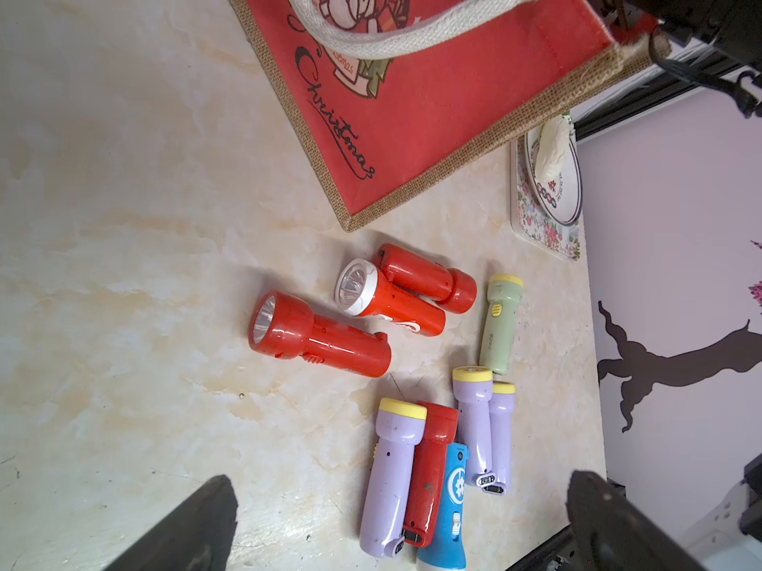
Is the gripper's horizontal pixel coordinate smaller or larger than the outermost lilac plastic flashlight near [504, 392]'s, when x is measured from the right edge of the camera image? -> Larger.
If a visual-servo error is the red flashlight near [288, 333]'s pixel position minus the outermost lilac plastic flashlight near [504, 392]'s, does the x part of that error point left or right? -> Left.
